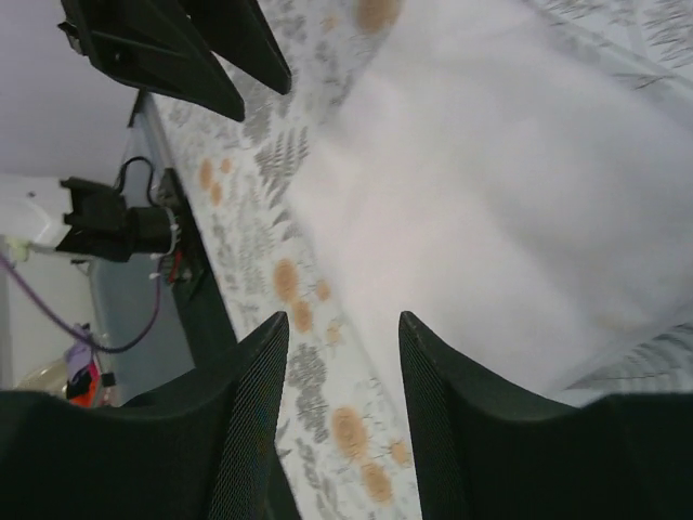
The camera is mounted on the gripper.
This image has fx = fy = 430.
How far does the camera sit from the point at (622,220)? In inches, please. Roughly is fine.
8
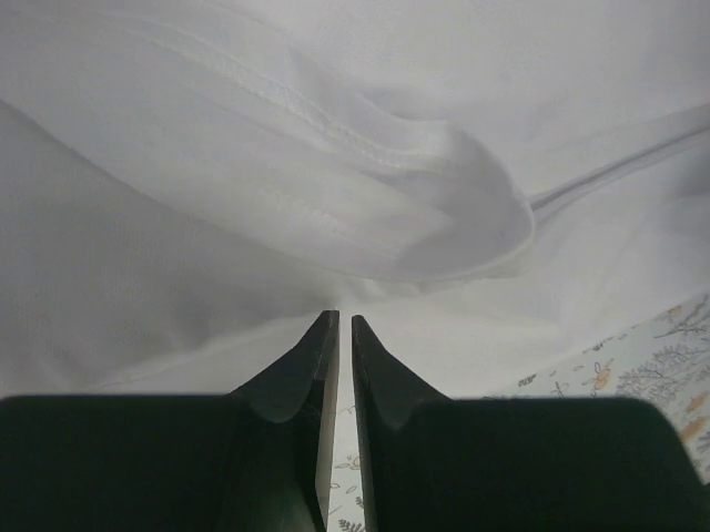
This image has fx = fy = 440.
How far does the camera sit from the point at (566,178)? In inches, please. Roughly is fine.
7
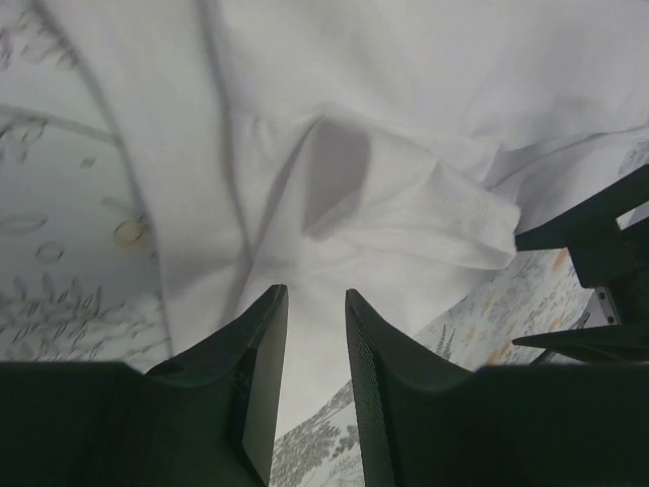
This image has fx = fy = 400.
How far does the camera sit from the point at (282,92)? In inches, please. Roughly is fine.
6
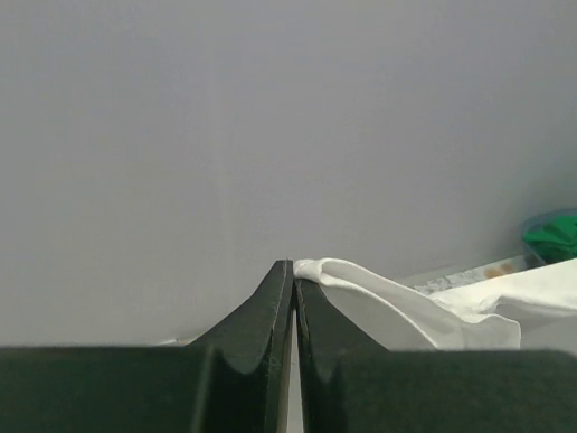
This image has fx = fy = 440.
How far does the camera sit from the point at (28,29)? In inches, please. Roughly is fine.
17
